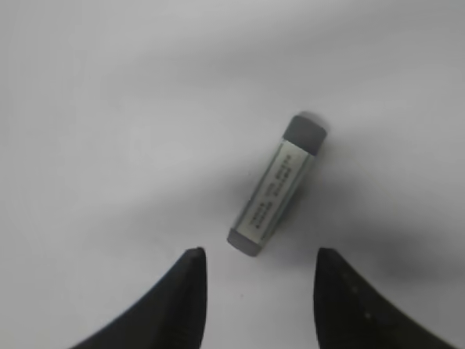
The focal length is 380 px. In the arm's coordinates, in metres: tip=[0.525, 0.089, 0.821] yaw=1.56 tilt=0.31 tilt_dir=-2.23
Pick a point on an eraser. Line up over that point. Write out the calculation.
Eraser: pixel (277, 184)
Spot straight below the gripper: (285, 236)
Offset right in the image ≈ -0.002 m
Offset up in the image ≈ 0.025 m
Image right, in the arm's axes = (cos(yaw), sin(yaw)) = (cos(1.56), sin(1.56)) = (0.011, 1.000)
Image up, in the arm's axes = (-sin(yaw), cos(yaw)) = (-1.000, 0.011)
Move = offset right · image right + offset up · image up = -0.002 · (0.011, 1.000) + 0.025 · (-1.000, 0.011) = (-0.025, -0.002) m
New position = tip + move = (0.525, 0.089) + (-0.025, -0.002) = (0.500, 0.087) m
Distance to move = √((-0.025)² + (-0.002)²) = 0.025 m
Lined up before moving (within 0.02 m)? 0.025 ≥ 0.02, so no
